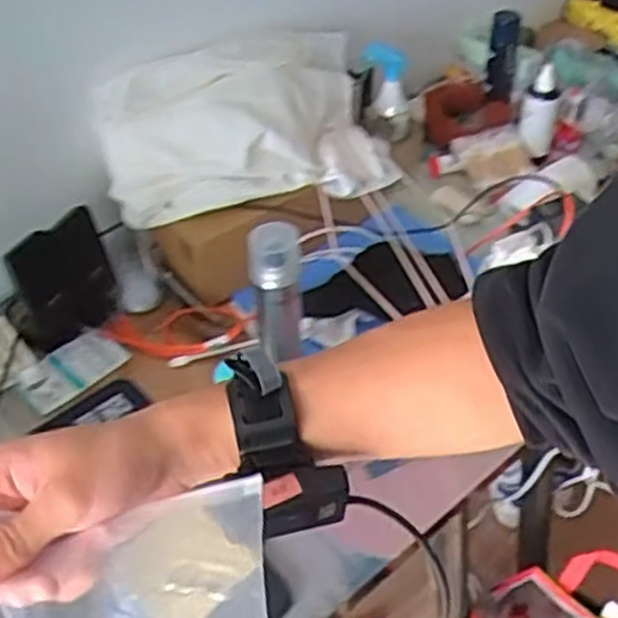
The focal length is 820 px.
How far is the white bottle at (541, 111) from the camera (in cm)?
132.2
